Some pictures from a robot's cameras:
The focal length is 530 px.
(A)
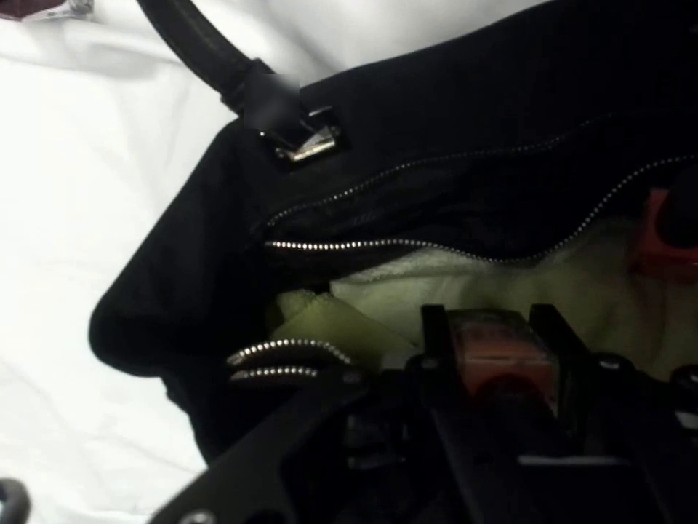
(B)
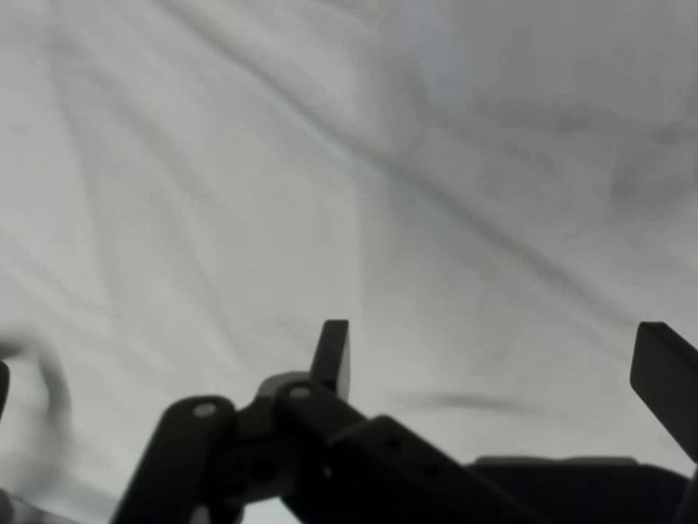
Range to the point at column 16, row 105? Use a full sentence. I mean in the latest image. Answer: From where the picture was taken, the point at column 16, row 105 is about 25.1 cm away.
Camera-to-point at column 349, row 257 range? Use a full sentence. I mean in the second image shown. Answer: The camera is separated from the point at column 349, row 257 by 25.4 cm.
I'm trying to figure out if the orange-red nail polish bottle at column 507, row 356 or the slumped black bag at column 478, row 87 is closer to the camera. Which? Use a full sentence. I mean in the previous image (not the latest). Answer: Checking the orange-red nail polish bottle at column 507, row 356 against the slumped black bag at column 478, row 87, the one with less depth is the orange-red nail polish bottle.
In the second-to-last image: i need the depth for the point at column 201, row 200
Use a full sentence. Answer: The point at column 201, row 200 sits 17.0 cm from the camera.
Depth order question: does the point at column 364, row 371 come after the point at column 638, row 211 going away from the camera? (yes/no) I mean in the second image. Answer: Yes.
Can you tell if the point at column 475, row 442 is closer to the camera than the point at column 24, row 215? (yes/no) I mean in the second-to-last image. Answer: Yes.
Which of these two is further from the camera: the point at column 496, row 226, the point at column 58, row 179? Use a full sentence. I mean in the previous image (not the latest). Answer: As for the point at column 496, row 226 and the point at column 58, row 179, the farther away is the point at column 58, row 179.
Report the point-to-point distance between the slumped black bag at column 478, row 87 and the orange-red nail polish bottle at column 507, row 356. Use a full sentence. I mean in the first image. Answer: Measured in 3D, the distance from the slumped black bag at column 478, row 87 to the orange-red nail polish bottle at column 507, row 356 is 8.9 cm.
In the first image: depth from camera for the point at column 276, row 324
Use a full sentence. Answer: Seen from the camera, the point at column 276, row 324 lies at a depth of 23.6 cm.
